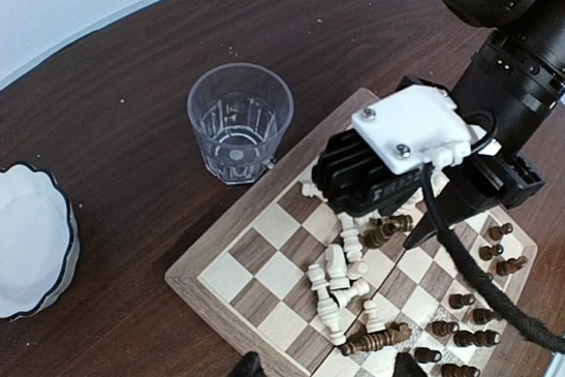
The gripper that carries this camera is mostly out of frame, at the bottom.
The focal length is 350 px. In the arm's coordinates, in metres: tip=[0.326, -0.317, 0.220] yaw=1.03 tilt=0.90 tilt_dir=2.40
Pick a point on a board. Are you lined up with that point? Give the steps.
Board: pixel (241, 277)
Going straight down, the gripper lands at: (273, 352)
Gap right in the image ≈ -0.029 m
Gap up in the image ≈ 0.060 m
Image right, in the arm's axes = (cos(yaw), sin(yaw)) = (cos(1.03), sin(1.03)) = (0.515, 0.857)
Image up, in the arm's axes = (-sin(yaw), cos(yaw)) = (-0.857, 0.515)
Move = gap right · image right + gap up · image up = -0.029 · (0.515, 0.857) + 0.060 · (-0.857, 0.515) = (-0.066, 0.006) m
Target = tip + move = (0.326, -0.317) + (-0.066, 0.006) = (0.260, -0.311) m
Distance to move = √((-0.066)² + 0.006²) = 0.066 m
Lined up (within 0.02 m)? 0.066 ≥ 0.02, so no
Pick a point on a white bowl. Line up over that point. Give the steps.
White bowl: pixel (32, 243)
Going straight down, the gripper lands at: (273, 352)
Gap right in the image ≈ -0.235 m
Gap up in the image ≈ 0.065 m
Image right, in the arm's axes = (cos(yaw), sin(yaw)) = (cos(1.03), sin(1.03)) = (0.515, 0.857)
Image up, in the arm's axes = (-sin(yaw), cos(yaw)) = (-0.857, 0.515)
Move = gap right · image right + gap up · image up = -0.235 · (0.515, 0.857) + 0.065 · (-0.857, 0.515) = (-0.177, -0.168) m
Target = tip + move = (0.326, -0.317) + (-0.177, -0.168) = (0.149, -0.485) m
Distance to move = √((-0.177)² + (-0.168)²) = 0.244 m
Already lined up (within 0.02 m)? 0.244 ≥ 0.02, so no
